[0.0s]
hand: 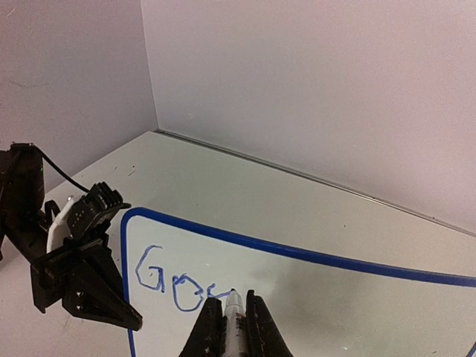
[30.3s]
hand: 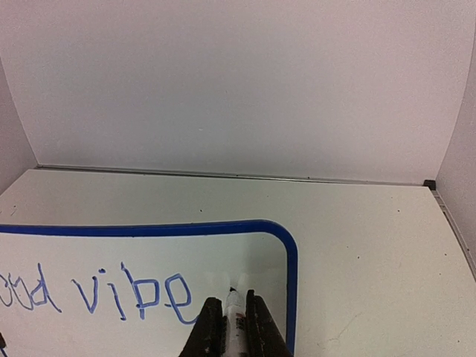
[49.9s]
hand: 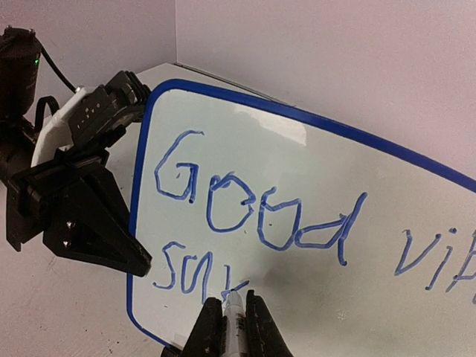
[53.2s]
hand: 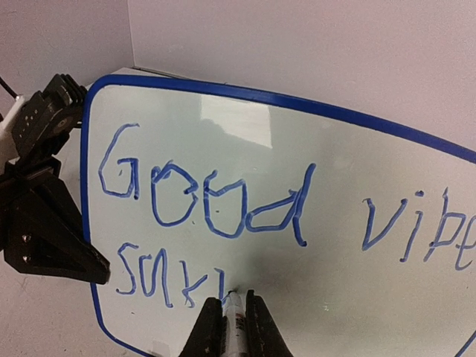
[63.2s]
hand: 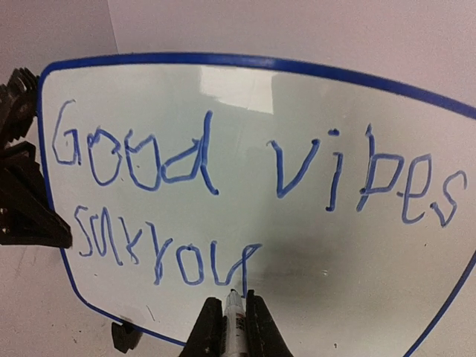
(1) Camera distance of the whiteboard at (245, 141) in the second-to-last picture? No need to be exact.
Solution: Approx. 11 cm
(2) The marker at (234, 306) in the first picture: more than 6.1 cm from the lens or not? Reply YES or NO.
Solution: YES
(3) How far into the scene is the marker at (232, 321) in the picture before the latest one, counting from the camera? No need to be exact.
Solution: Approx. 8 cm
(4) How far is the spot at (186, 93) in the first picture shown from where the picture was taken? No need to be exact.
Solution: Approx. 68 cm
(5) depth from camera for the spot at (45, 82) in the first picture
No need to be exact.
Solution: Approx. 47 cm
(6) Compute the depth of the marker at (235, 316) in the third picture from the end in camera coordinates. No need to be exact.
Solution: Approx. 8 cm
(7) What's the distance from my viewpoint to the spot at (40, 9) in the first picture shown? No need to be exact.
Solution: Approx. 38 cm
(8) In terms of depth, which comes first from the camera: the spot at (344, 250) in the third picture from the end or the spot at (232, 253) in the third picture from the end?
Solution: The spot at (344, 250) in the third picture from the end
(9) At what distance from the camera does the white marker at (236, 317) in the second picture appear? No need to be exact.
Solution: Approx. 8 cm
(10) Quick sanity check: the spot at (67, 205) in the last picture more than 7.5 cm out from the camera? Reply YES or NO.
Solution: YES
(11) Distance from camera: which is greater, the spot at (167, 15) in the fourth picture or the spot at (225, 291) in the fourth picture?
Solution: The spot at (167, 15) in the fourth picture
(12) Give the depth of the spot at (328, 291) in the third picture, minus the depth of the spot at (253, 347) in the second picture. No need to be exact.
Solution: 6 cm
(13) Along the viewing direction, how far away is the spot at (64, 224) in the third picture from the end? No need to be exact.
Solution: Approx. 15 cm
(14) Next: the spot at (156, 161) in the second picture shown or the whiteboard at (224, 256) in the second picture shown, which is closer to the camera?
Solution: The whiteboard at (224, 256) in the second picture shown
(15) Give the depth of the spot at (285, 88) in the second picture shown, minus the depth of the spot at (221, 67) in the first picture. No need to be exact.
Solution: -14 cm
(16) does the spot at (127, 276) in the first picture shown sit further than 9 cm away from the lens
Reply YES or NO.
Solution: YES
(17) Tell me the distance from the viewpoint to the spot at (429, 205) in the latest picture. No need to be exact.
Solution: Approx. 10 cm
